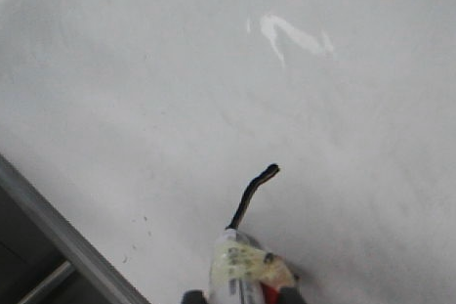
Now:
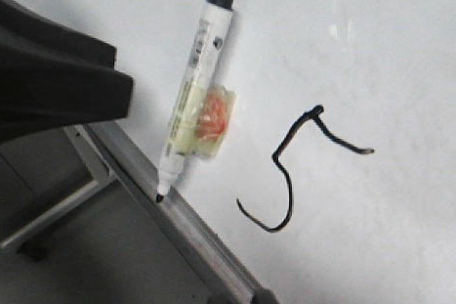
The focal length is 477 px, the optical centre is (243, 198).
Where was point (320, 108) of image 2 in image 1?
[275, 167]
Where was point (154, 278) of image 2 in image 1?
out of view
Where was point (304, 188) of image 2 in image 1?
hidden
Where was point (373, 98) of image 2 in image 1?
[337, 149]
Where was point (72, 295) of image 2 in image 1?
out of view
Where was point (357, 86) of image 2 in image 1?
[315, 136]
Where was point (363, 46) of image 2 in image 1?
[314, 84]
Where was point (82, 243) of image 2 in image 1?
out of view
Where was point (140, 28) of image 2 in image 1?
[60, 94]
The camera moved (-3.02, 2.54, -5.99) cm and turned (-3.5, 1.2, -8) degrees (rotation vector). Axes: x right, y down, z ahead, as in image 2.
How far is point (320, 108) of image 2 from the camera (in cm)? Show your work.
Match in image 1: (275, 167)
Lens distortion: small
With the camera's turn undone = (275, 167) rotated by (3.5, -1.2, 8) degrees = (271, 142)
Disparity in x = 271 - 320 = -49 px
Pixels from centre = 271 - 243 = 28 px
Depth = (focal length * move right - pixels from centre * move ahead) / disparity = (477 * (-3.02) - 28 * (-5.99)) / (-49) = (-1440.54 - (-167.72)) / (-49) = -1272.82 / (-49) = 26.0 cm
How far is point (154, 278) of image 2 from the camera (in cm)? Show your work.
Match in image 1: out of view, so can't triangulate
Estimated depth ≈ 124.6 cm
